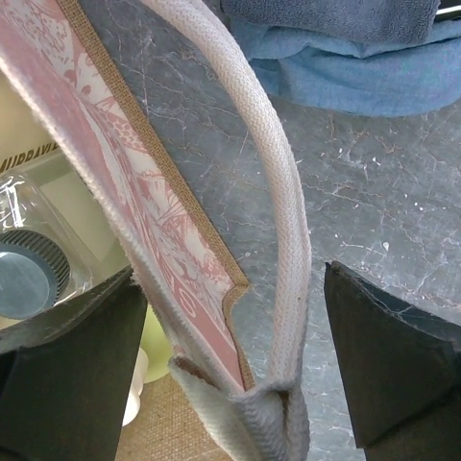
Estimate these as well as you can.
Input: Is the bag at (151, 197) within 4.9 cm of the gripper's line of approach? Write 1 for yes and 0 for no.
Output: 0
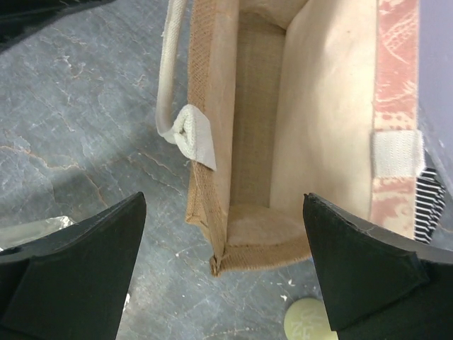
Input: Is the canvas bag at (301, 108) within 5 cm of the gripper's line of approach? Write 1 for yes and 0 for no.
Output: 0
